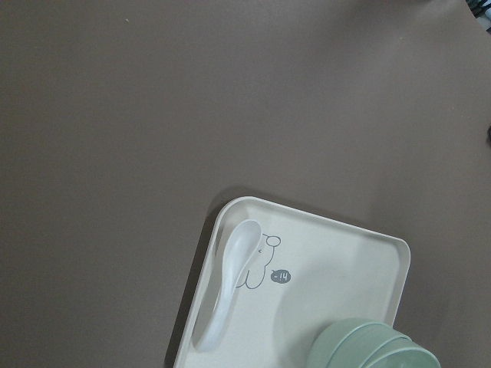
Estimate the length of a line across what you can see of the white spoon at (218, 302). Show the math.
True size ≈ 14.3 cm
Opposite edges: (199, 351), (252, 220)
Size in the image = √((252 − 199)² + (351 − 220)²) = 141 px
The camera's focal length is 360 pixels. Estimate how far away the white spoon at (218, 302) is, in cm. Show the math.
Distance = focal length × true size / size in the image = 360 × 14.3 / 141 = 36.5 cm
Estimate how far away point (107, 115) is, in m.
0.31
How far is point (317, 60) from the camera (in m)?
0.40
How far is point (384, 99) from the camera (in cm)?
45.5
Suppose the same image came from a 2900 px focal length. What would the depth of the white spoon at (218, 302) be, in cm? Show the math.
Distance = focal length × true size / size in the image = 2900 × 14.3 / 141 = 294.1 cm
